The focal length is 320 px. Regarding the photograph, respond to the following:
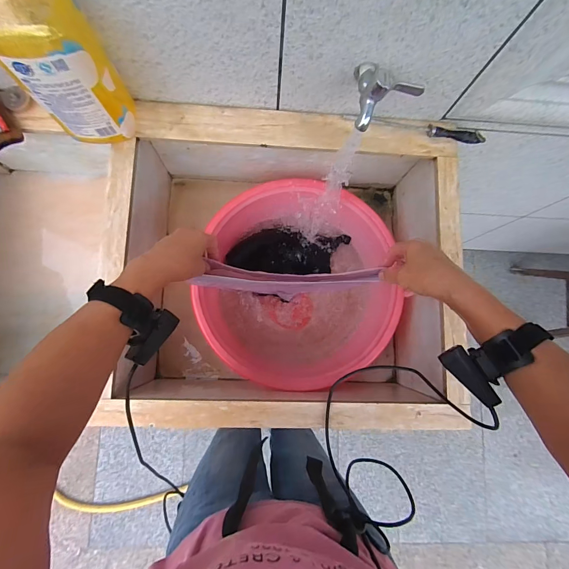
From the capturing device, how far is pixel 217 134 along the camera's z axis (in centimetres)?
54.8

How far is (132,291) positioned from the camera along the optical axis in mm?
344

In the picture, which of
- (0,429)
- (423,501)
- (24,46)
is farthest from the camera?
(423,501)

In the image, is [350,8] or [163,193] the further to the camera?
[163,193]

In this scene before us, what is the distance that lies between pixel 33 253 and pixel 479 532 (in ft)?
5.981

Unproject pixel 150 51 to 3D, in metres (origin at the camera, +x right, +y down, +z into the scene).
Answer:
(-0.188, -0.328, 0.453)

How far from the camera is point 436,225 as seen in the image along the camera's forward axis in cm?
57.2

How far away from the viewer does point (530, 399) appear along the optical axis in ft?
1.053

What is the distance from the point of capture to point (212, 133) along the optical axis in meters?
0.548

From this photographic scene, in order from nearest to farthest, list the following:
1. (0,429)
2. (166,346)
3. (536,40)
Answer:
(0,429)
(536,40)
(166,346)

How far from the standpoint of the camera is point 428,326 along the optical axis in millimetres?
587

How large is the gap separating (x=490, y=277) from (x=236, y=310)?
1.170 metres

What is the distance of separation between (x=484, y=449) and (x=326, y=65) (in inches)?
60.24

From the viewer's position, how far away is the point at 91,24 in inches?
16.14

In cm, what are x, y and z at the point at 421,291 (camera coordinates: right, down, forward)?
(17.1, 0.9, 40.4)

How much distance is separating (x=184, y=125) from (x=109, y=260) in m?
0.258

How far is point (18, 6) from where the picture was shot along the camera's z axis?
1.089ft

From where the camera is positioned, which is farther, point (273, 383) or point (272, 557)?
point (273, 383)

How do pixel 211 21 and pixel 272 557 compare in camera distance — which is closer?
pixel 272 557

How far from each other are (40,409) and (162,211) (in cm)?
50.8

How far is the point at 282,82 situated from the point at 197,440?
1231 millimetres

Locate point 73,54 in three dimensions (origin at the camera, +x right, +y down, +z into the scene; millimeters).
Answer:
(-244, -266, 373)

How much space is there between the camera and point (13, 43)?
34.6cm
